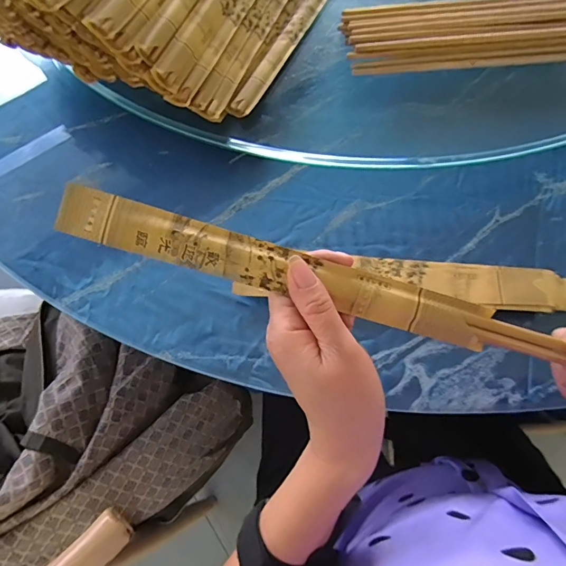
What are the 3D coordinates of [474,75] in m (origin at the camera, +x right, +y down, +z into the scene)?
(0.197, -0.214, 0.431)

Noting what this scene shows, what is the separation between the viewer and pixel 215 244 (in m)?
0.246

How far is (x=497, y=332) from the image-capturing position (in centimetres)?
24.9

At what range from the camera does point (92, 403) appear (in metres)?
0.537

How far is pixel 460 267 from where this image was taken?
360 mm

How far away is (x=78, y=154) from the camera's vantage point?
44.8 centimetres

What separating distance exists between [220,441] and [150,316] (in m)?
0.356

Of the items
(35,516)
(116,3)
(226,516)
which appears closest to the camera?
(116,3)

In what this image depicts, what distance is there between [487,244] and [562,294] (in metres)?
0.073

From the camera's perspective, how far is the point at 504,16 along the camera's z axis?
414 millimetres

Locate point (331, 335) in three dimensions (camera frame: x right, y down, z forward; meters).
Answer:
(0.027, 0.029, 0.232)

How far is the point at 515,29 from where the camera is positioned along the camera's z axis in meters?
0.416

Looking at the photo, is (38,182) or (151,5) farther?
(38,182)

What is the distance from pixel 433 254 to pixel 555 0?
28.8 cm

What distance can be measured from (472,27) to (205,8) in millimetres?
264

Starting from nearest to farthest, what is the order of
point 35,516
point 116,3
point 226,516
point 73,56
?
point 116,3, point 73,56, point 35,516, point 226,516

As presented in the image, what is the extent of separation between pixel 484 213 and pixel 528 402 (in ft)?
0.570

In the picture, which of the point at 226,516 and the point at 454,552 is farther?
the point at 226,516

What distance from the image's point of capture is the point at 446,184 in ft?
1.350

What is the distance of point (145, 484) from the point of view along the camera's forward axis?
1.743 ft

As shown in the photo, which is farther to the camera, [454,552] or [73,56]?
[73,56]

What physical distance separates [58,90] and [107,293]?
10.66 inches

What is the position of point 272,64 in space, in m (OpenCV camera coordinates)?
(-0.011, -0.220, 0.421)
